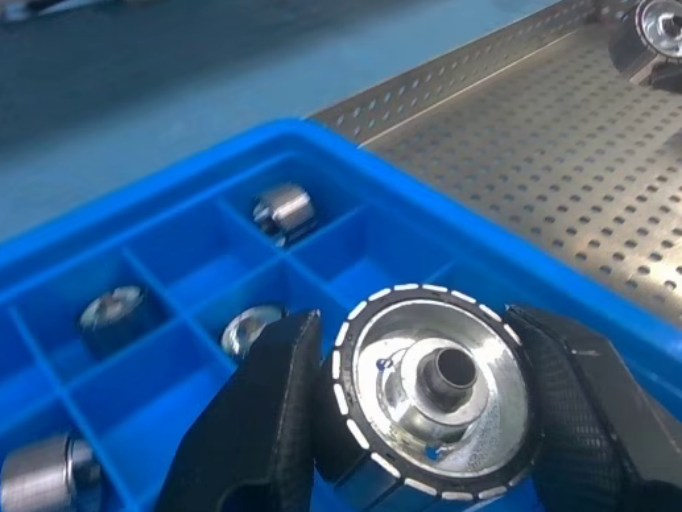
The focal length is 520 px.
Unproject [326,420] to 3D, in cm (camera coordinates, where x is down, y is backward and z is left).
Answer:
(2.6, -8.1, 0.2)

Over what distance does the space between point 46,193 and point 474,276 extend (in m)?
0.28

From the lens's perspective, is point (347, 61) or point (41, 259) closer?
point (41, 259)

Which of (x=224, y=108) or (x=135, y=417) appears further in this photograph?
(x=224, y=108)

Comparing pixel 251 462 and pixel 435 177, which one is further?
pixel 435 177

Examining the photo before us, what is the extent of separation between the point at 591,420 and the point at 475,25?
0.52 m

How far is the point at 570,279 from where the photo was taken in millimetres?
192

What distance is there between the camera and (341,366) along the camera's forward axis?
0.271 feet

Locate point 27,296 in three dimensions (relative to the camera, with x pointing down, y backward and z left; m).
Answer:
(0.017, -0.220, 0.132)

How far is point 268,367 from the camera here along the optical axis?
0.08m

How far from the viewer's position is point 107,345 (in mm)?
229

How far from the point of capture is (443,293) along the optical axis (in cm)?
9.8

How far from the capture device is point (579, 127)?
0.38 m

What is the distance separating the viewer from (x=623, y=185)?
32.9 centimetres

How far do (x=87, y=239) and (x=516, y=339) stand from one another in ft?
0.65

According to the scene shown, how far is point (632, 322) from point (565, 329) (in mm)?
109

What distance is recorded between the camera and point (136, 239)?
0.25 metres
